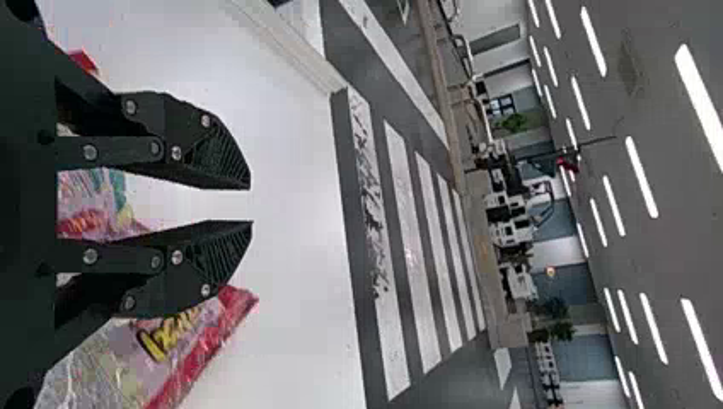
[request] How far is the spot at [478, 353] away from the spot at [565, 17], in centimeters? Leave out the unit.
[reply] 683.3
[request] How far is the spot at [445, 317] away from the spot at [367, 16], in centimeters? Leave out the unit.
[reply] 325.7
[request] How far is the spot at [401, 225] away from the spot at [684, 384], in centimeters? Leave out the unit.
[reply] 607.2
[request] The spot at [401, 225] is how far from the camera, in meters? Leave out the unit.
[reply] 3.239
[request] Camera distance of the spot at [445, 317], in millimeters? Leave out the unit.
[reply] 3858
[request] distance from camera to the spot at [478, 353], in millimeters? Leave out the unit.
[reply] 4892
